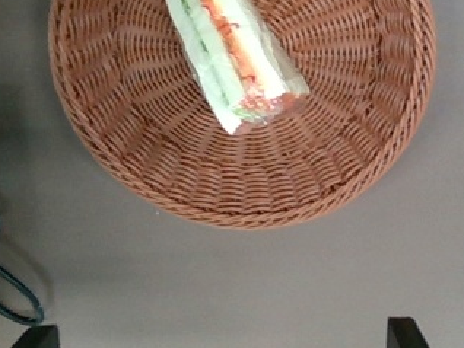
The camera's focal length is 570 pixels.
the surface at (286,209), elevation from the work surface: 0.05m
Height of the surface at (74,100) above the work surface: 0.06m
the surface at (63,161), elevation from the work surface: 0.00m
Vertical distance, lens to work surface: 0.48m
